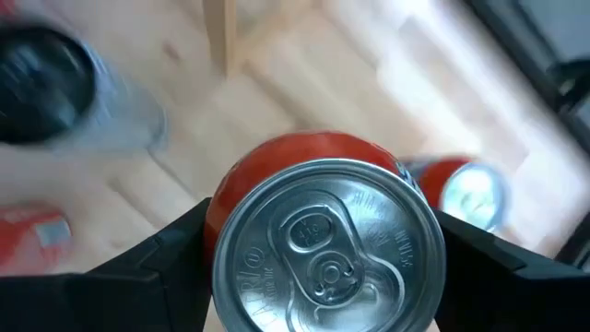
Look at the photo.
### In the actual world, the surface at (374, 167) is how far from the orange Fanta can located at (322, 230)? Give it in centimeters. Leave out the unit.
1.9

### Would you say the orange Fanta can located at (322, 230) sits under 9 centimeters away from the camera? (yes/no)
Yes.

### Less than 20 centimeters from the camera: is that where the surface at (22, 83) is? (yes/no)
Yes.

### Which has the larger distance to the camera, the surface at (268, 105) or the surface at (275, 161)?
surface at (268, 105)

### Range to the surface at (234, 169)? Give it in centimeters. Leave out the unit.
8.0

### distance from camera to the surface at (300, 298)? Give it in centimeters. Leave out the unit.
6.9

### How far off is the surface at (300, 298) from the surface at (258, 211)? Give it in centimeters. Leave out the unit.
2.3

